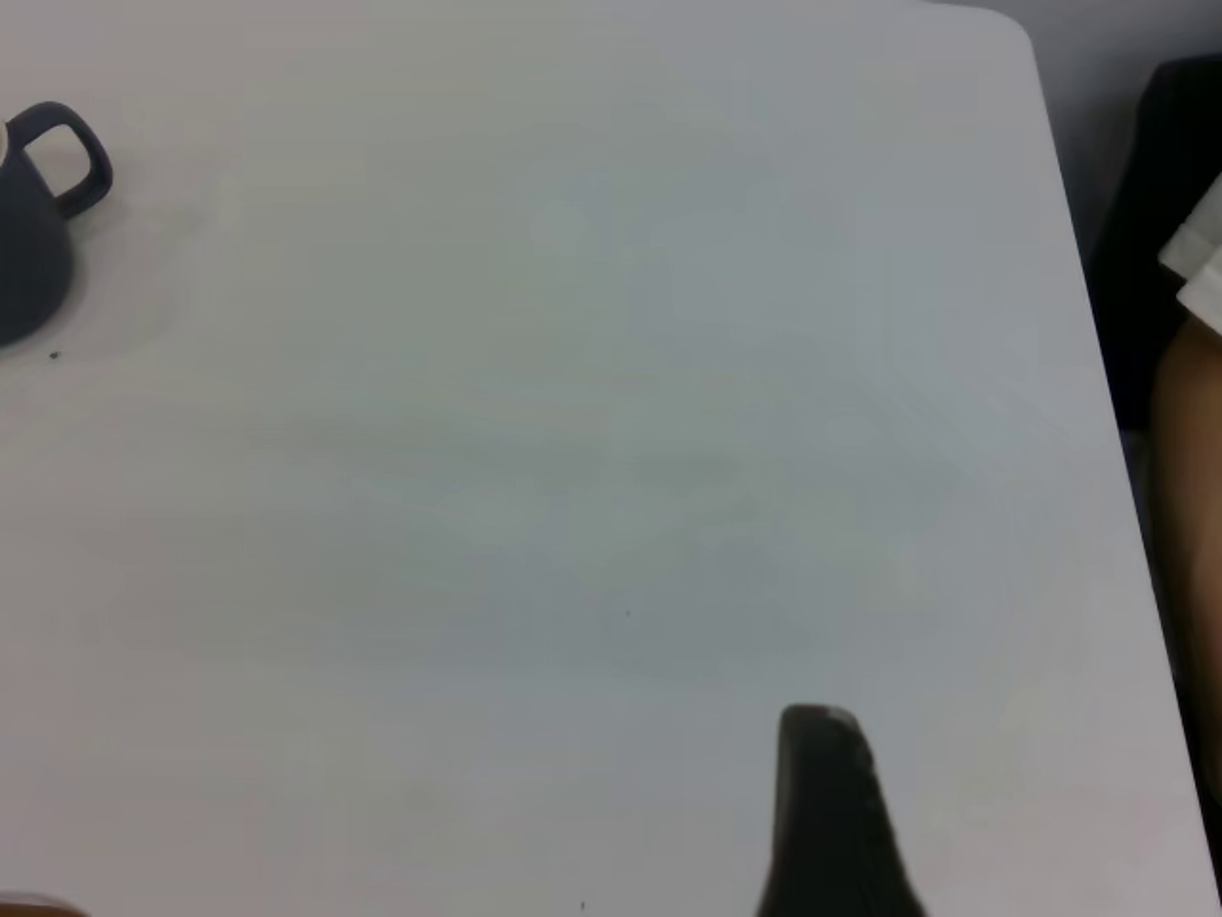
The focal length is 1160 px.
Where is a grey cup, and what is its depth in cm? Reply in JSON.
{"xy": [29, 230], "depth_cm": 51.8}
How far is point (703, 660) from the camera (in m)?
0.492
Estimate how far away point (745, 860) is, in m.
0.451
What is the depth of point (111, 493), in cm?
51.4
